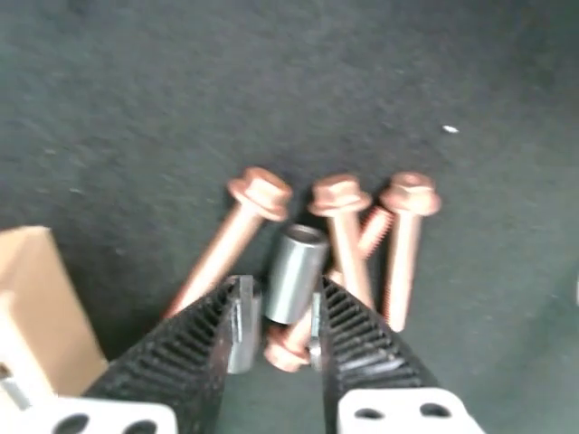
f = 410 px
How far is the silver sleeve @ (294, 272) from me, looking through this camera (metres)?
0.158

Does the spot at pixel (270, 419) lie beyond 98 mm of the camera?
Yes.

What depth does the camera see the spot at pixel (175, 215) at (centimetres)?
15.3

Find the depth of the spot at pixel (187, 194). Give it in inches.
5.9

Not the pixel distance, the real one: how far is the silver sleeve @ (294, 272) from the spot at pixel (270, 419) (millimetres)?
110

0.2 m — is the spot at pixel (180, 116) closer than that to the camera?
Yes.

